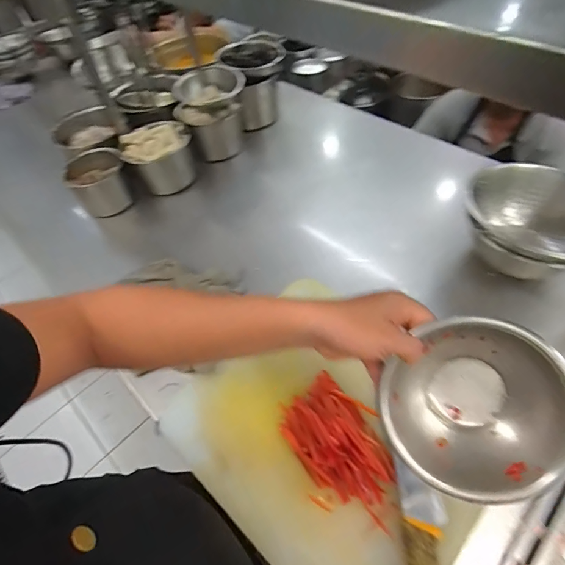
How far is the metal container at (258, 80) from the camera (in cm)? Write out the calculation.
Endpoints: (250, 40), (250, 132)
Physical size ~ 24.8 cm
Apparent size = 132 - 40 = 92 px
Focal length ~ 360 px
Distance = focal length * physical size / apparent size = 360 * 24.8 / 92 = 97.0 cm
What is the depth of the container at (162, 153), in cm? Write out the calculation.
Endpoints: (121, 158), (193, 158)
Physical size ~ 16.9 cm
Apparent size = 193 - 121 = 72 px
Distance = focal length * physical size / apparent size = 360 * 16.9 / 72 = 84.5 cm
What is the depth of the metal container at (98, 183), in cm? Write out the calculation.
Endpoints: (87, 151), (106, 218)
Physical size ~ 16.0 cm
Apparent size = sqrt((106 - 87)**2 + (218 - 151)**2) = 70 px
Distance = focal length * physical size / apparent size = 360 * 16.0 / 70 = 82.3 cm
